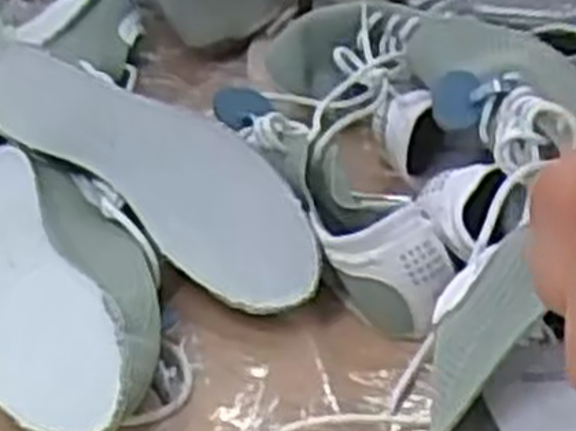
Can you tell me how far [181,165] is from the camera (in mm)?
589

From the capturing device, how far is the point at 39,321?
1.755ft

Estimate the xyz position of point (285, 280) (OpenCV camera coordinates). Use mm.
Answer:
(-1, 34, 567)

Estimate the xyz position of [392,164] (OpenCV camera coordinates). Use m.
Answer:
(0.066, -0.032, 0.693)

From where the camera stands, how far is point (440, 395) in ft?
1.57

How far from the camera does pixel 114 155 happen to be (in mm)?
619

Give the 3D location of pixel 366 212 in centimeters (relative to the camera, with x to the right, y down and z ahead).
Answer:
(4.3, -0.2, 60.0)

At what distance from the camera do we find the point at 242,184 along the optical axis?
1.890 feet

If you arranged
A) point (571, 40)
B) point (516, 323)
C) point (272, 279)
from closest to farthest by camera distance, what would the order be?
point (516, 323)
point (272, 279)
point (571, 40)

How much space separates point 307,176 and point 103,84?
0.13 meters

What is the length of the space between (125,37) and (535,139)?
384 millimetres

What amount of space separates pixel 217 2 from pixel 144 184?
0.931 ft

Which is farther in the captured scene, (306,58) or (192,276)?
(306,58)

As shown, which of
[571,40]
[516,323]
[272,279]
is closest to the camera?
[516,323]

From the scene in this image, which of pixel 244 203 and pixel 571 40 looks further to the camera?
pixel 571 40

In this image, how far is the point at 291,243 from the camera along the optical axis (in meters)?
0.57

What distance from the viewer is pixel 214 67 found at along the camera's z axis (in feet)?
2.74

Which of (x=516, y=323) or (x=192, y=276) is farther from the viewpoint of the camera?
(x=192, y=276)

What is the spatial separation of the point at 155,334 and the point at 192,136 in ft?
0.40

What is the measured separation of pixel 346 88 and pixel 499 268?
24.0cm

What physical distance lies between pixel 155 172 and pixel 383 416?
0.619 feet

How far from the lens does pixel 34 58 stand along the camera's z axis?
24.56 inches

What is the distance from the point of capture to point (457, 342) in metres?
0.49
